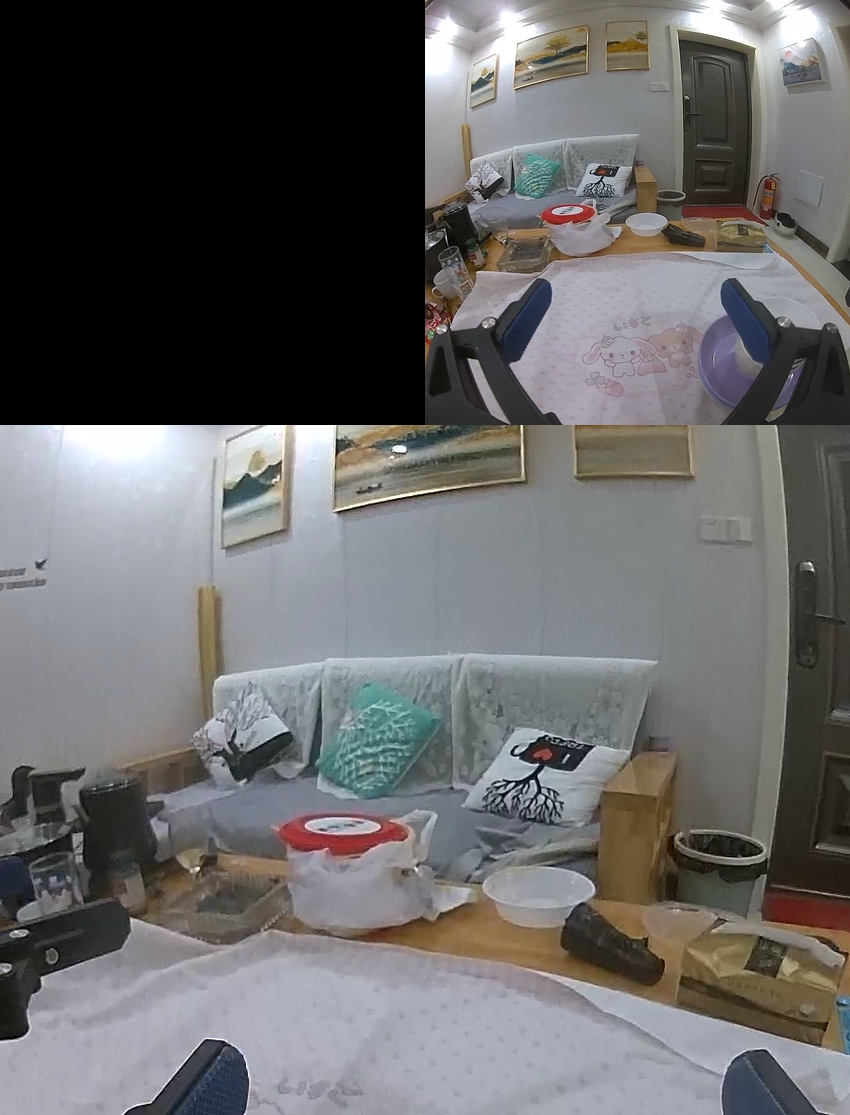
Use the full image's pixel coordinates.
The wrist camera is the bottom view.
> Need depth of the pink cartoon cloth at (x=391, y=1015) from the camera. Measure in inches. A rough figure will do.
19 in.
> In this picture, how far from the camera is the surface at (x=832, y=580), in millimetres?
1549 mm.
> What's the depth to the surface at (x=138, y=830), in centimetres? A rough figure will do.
86 cm.
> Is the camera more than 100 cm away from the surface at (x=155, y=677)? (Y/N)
Y.
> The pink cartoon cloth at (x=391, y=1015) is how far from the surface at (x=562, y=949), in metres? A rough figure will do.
0.22 m.
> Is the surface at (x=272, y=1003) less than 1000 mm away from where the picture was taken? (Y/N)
Y.
